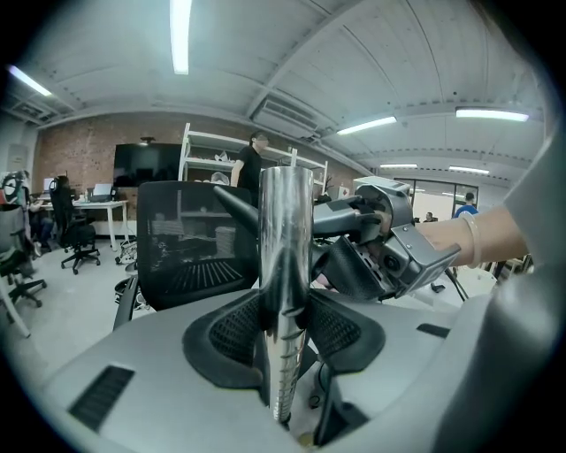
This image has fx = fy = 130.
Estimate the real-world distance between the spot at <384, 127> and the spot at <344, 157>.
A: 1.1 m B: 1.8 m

B

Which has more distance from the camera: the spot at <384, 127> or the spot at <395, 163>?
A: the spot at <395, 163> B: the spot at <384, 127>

A

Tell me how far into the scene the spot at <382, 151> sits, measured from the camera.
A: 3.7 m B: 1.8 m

A

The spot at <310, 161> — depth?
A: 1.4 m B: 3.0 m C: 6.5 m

B

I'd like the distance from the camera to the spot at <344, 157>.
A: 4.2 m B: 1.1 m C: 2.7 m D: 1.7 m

A

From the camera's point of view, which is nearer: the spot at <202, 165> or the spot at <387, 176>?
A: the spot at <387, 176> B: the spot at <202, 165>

B

